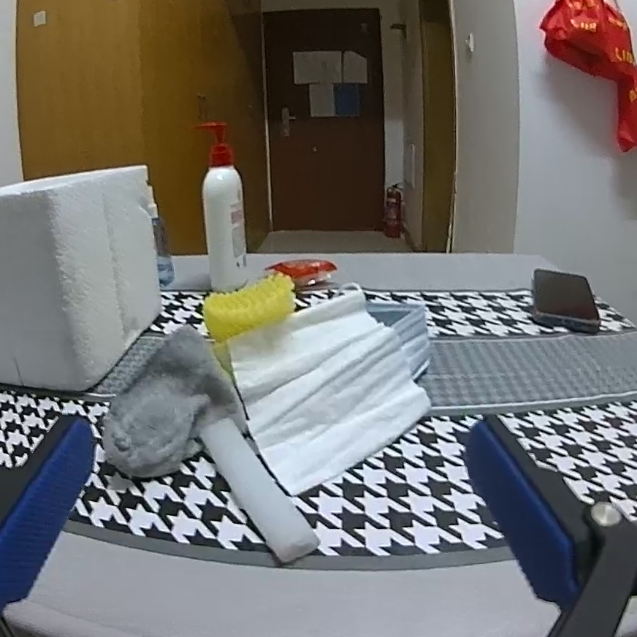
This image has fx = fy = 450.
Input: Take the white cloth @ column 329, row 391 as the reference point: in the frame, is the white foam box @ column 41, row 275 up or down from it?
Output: Up.
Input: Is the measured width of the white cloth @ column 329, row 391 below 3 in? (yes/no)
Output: No.
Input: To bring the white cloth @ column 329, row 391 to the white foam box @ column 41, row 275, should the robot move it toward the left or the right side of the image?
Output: Left.
